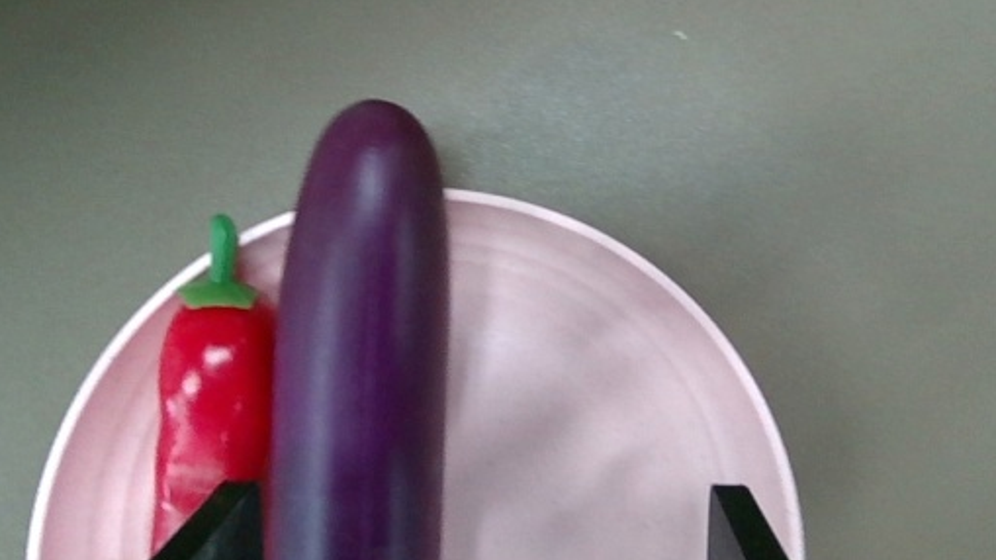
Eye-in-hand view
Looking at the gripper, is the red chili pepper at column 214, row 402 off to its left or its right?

left

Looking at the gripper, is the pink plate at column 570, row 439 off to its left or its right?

right

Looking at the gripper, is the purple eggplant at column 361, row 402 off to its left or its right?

left

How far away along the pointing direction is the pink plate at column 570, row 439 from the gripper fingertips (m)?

0.050

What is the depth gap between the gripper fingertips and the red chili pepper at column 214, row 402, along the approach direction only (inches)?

0.7

